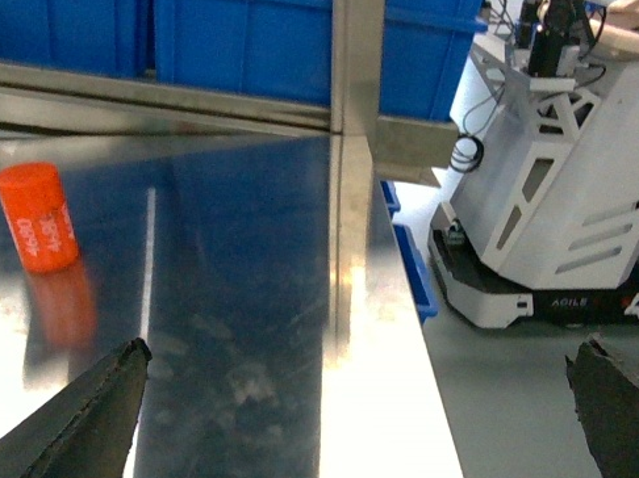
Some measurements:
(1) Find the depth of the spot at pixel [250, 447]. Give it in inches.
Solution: Close to 11.3 inches.
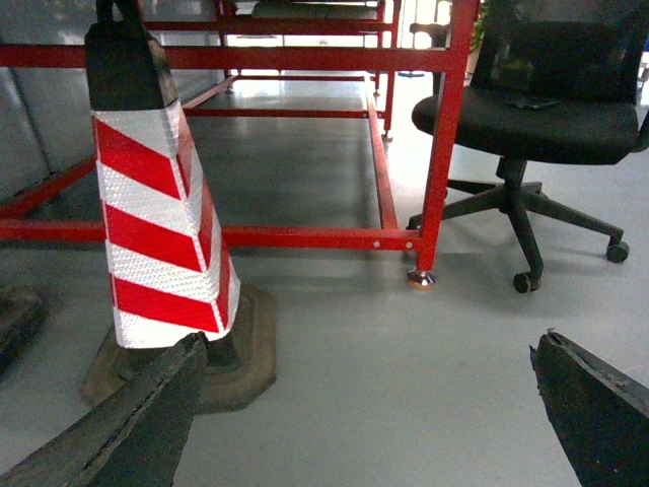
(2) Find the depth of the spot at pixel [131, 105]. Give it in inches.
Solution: Close to 22.8 inches.
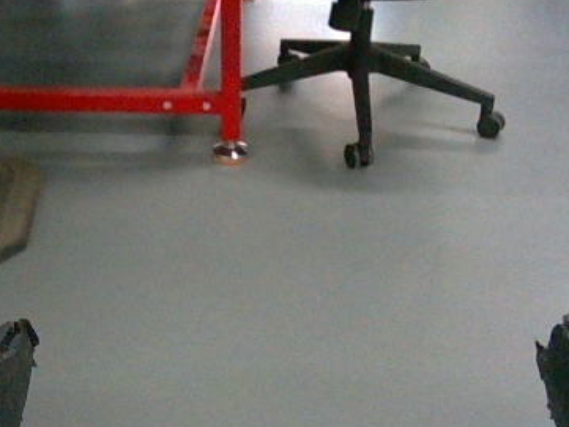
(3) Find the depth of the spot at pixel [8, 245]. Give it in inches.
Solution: Close to 40.0 inches.
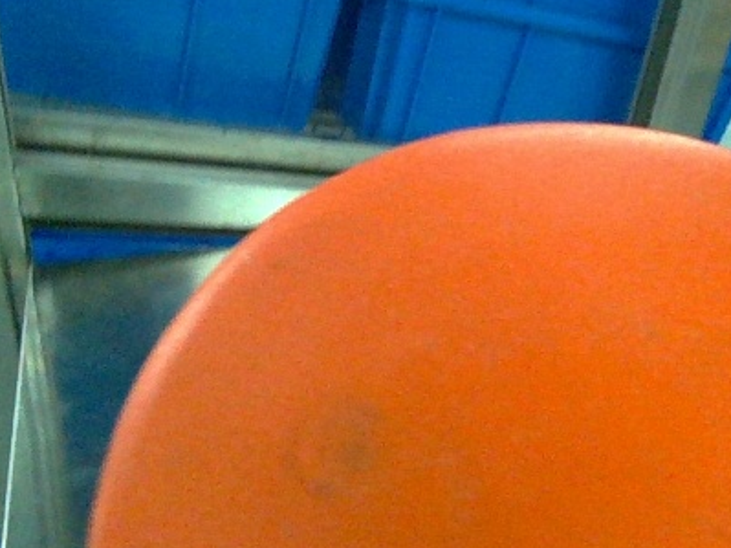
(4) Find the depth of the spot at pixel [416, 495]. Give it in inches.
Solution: Close to 2.7 inches.
